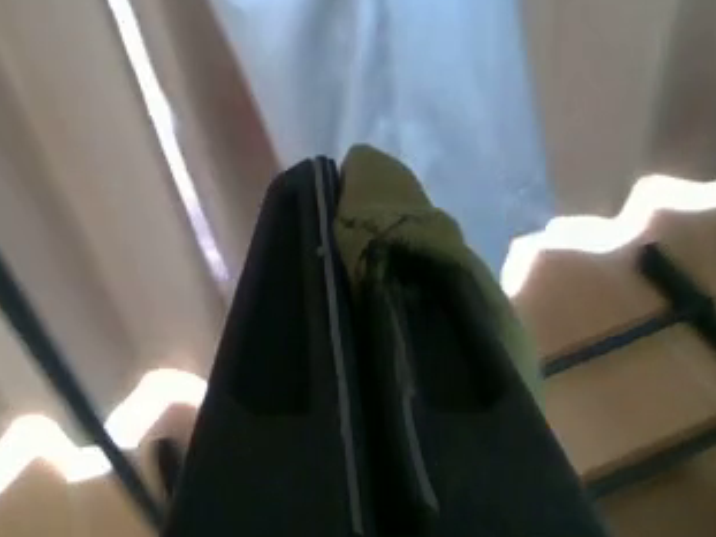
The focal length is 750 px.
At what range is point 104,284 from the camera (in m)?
0.821

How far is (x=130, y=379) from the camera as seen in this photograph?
94.3cm

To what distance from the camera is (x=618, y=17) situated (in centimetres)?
77.9

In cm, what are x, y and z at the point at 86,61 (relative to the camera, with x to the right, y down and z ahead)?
(-23.6, -18.0, 61.8)

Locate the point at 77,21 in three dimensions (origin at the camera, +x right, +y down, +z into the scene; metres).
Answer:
(-0.234, -0.205, 0.589)

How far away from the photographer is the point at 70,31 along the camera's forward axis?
1.951ft

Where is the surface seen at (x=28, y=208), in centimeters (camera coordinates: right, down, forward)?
(-32.3, -5.8, 70.0)

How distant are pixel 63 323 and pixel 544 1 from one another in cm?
61.0

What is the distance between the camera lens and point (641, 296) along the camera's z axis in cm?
105.2

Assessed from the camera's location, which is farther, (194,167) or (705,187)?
(705,187)

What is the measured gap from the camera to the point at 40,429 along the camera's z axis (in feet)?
3.247

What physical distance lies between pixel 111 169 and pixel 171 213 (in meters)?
0.082

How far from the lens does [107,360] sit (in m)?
0.888

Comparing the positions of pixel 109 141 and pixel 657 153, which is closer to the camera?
pixel 109 141

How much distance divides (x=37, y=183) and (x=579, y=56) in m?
0.569

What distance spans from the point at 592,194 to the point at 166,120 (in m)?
0.556

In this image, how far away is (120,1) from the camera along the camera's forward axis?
0.585 metres

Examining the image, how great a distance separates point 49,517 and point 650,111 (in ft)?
2.909

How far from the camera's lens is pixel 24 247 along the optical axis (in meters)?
0.722

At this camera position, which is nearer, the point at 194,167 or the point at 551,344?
the point at 194,167

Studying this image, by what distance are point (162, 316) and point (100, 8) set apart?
417mm
